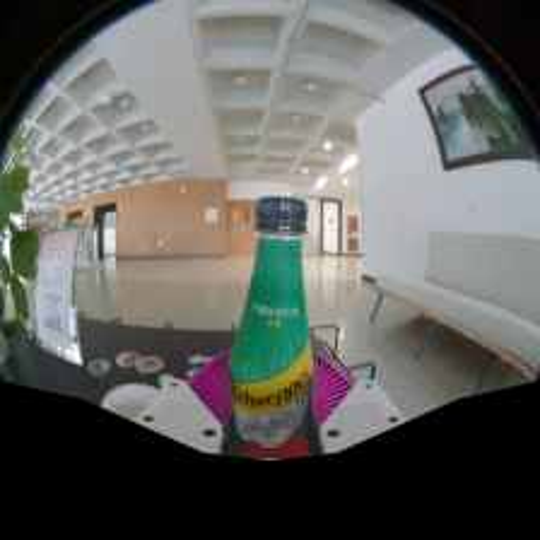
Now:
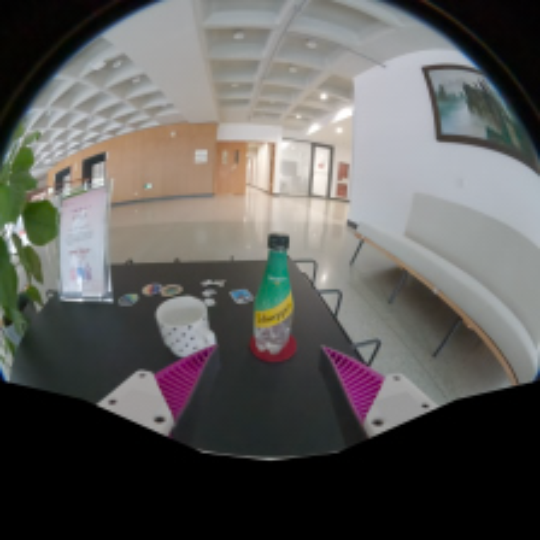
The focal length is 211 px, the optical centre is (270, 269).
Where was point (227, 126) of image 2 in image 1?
[237, 184]
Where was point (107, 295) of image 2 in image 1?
[76, 355]
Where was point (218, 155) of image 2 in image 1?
[228, 214]
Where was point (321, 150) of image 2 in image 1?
[330, 205]
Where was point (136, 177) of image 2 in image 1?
[147, 232]
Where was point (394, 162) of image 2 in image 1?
[405, 205]
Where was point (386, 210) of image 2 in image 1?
[402, 258]
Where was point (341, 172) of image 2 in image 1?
[350, 226]
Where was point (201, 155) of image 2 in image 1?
[211, 214]
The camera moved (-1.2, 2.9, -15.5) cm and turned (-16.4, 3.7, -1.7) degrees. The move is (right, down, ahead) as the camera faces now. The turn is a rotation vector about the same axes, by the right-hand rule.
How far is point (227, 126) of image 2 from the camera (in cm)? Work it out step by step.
In image 1: (237, 184)
Lens distortion: too large to triangulate
Depth ≈ 604.0 cm
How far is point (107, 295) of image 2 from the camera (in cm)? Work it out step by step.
In image 1: (76, 355)
Lens distortion: too large to triangulate
Depth ≈ 43.9 cm
